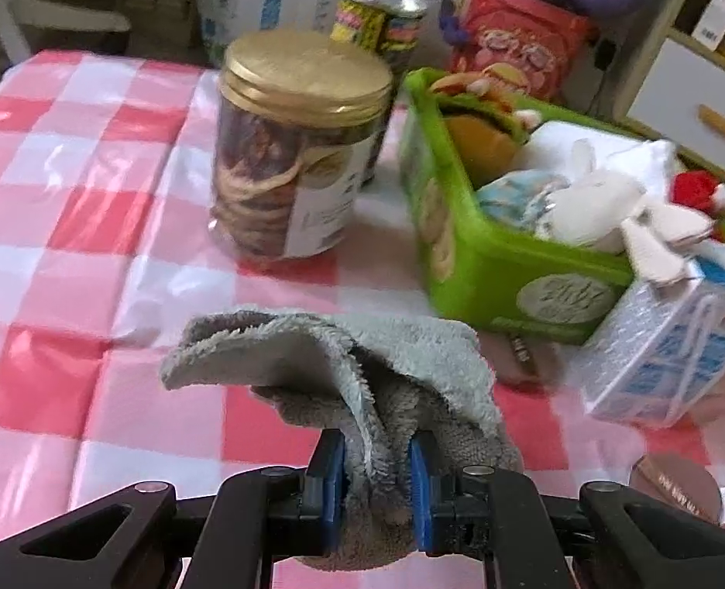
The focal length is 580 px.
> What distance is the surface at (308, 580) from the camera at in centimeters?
19.8
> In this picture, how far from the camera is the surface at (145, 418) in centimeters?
23.0
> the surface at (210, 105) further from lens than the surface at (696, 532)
yes
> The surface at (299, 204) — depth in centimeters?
28.3
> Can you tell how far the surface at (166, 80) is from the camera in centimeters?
43.4
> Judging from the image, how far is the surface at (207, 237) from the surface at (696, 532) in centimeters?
29.0
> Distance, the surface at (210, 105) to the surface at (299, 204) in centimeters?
19.0
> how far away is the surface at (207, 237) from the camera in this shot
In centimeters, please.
31.7
